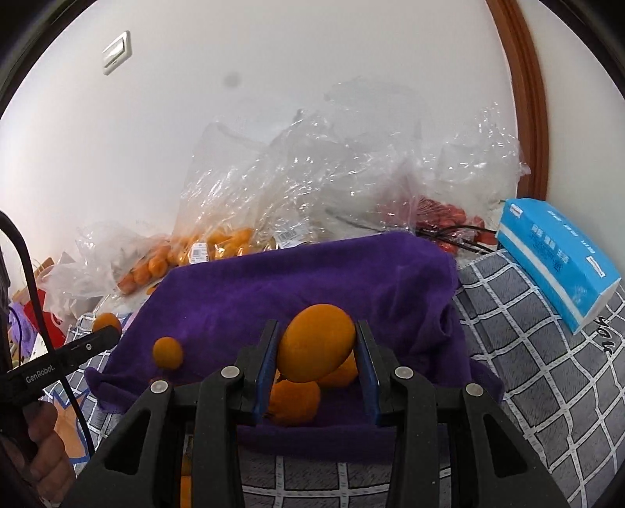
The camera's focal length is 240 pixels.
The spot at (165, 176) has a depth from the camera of 15.0 inches.
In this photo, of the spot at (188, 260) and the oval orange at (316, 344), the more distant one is the spot at (188, 260).
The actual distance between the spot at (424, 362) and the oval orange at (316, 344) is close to 4.0 inches.
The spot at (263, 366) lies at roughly 3.2 inches from the camera.
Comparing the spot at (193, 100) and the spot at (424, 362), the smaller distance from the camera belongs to the spot at (424, 362).
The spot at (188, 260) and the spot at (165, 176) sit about 7.3 inches from each other.
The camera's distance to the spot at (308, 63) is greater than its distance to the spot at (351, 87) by 5.0 inches.
